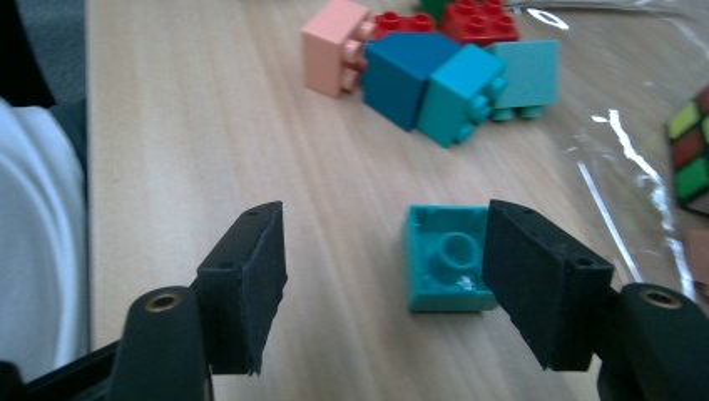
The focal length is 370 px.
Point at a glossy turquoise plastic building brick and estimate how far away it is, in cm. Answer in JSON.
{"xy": [443, 241], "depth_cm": 11.7}
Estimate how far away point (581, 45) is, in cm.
21.7
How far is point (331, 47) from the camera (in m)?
0.157
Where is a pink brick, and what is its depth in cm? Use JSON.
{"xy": [335, 34], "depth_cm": 15.7}
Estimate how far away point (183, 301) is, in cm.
6.4
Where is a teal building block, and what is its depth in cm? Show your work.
Pixel: (465, 84)
Endpoints: (436, 141), (484, 51)
Size in the image = sqrt((484 - 436)^2 + (141 - 51)^2) = 102 px
Real size: about 4.3 cm
Depth = focal length * real size / size in the image = 370 * 4.3 / 102 = 15.6 cm
